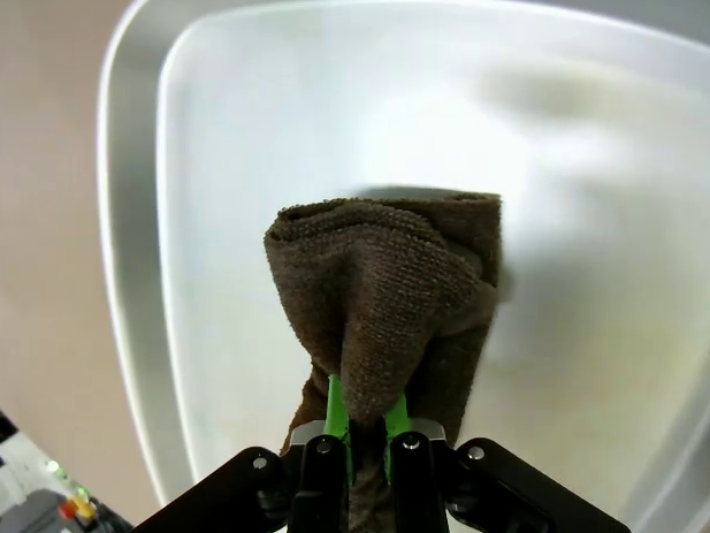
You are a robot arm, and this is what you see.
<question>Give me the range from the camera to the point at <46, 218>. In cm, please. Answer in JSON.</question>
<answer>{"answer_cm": 24.1}</answer>
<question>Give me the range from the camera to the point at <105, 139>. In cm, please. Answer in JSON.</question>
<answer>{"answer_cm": 15.8}</answer>
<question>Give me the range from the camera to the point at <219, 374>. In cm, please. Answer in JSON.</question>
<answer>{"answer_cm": 20.4}</answer>
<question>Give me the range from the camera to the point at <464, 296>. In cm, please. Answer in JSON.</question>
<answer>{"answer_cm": 11.4}</answer>
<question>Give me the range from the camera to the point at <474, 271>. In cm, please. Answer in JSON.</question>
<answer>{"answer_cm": 11.8}</answer>
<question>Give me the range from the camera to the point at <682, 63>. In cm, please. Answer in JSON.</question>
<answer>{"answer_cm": 9.2}</answer>
